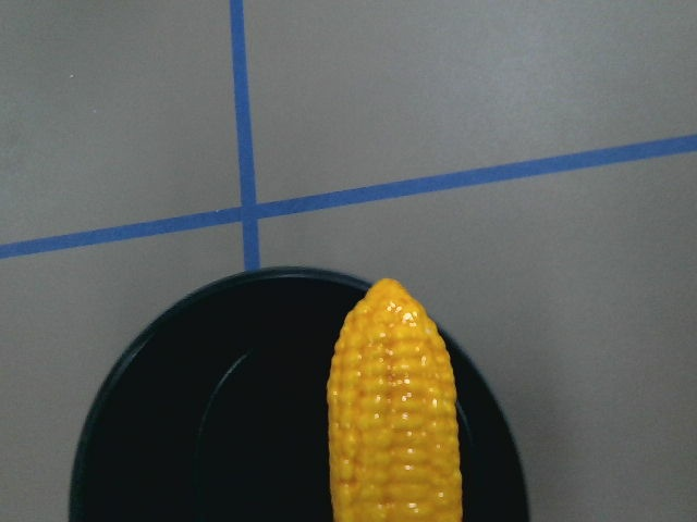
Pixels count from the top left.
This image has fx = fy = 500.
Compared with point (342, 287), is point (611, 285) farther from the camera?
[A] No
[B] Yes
B
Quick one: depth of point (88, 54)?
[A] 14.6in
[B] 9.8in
A
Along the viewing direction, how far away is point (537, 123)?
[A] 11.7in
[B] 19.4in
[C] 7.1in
A
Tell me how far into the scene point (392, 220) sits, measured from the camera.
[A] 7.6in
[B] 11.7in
B
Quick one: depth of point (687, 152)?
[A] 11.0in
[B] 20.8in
A
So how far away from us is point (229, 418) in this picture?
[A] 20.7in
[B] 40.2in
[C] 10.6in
C
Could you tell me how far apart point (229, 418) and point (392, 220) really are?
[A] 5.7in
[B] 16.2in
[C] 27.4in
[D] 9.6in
A
